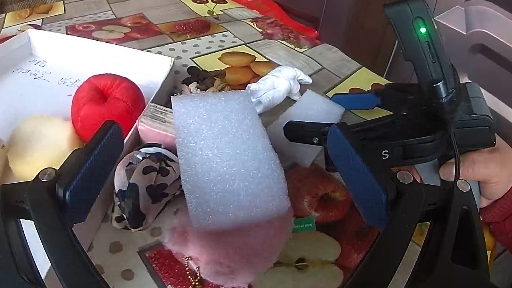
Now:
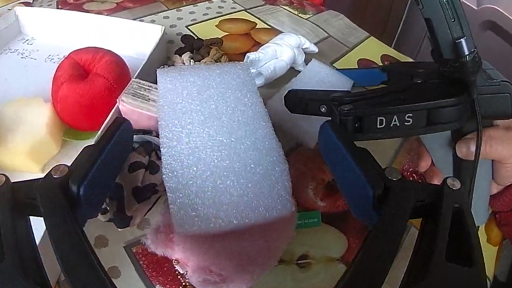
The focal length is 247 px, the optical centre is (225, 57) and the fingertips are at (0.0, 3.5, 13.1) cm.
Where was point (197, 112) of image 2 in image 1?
[208, 131]
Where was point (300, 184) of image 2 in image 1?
[296, 198]
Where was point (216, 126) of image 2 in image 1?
[224, 141]
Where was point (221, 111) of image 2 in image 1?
[227, 130]
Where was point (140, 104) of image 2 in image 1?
[158, 125]
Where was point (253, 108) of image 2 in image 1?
[254, 127]
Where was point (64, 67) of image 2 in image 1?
[84, 90]
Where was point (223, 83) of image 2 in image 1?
[228, 107]
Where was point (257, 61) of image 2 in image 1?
[257, 91]
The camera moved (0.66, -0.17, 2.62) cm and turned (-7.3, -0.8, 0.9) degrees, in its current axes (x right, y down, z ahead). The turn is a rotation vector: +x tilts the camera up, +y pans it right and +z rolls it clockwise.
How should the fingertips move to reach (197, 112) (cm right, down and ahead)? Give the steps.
Same point in image 1: (208, 131)
Lens distortion: small
Corrected for the turn = (208, 131) rotated by (7.3, 0.8, -0.9) degrees = (213, 98)
Disparity in x = 213 - 197 = 16 px
Pixels from centre = 213 - 225 = -12 px
Depth = (focal length * move right - pixels from centre * move ahead) / disparity = (247 * 0.66 - (-12) * 2.62) / 16 = (163.02 - (-31.44)) / 16 = 194.46 / 16 = 12.2 cm
Right of the camera = (x - centre x) * depth / focal length = (197 - 225) * 12.2 / 247 = -1.4 cm
Down from the camera = (y - centre y) * depth / focal length = (112 - 57) * 12.2 / 247 = 2.7 cm
From the fingertips = (right, down, depth) - fingertips = (-1.4, 2.7, 12.2) - (0.0, 3.5, 13.1) = (-1.4, -0.8, -0.9) cm
Between the fingers? yes
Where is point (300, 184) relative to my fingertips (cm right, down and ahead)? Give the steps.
Same point in image 1: (296, 198)
Lens distortion: too large to triangulate
Depth by eye ~ 15.0 cm
Right of the camera ~ 5.3 cm
Down from the camera ~ 8.8 cm
From the fingertips = (right, down, depth) - fingertips = (5.3, 8.8, 15.0) - (0.0, 3.5, 13.1) = (5.3, 5.3, 1.9) cm
Between the fingers? no
